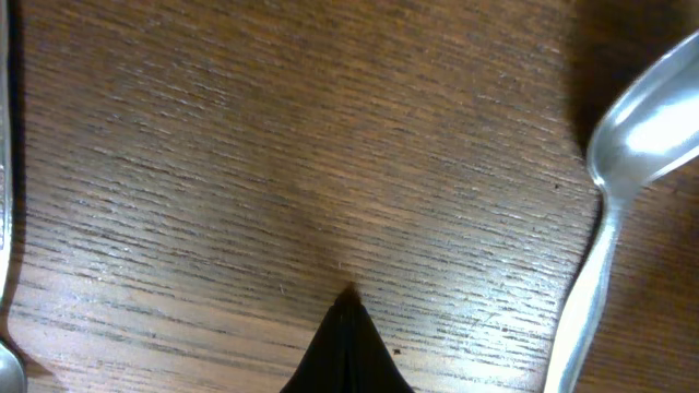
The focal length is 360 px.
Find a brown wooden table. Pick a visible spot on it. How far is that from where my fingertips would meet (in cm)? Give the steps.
Where the fingertips would meet: at (347, 322), depth ≈ 9.5 cm
Brown wooden table: at (274, 143), depth ≈ 7.8 cm
Ahead = object depth − fingertip depth = 7.8 − 9.5 = -1.7 cm
Right of the fingertips ≈ -1.6 cm
Down from the fingertips ≈ -4.6 cm
Distance = √(ahead² + right² + down²) = √((-1.7)² + (-1.6)² + (-4.6)²) = 5.2 cm
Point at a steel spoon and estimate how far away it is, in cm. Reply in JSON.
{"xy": [650, 131], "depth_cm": 7.4}
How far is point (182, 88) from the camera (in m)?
0.07
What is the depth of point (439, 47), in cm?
7.1
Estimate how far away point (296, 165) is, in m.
0.08
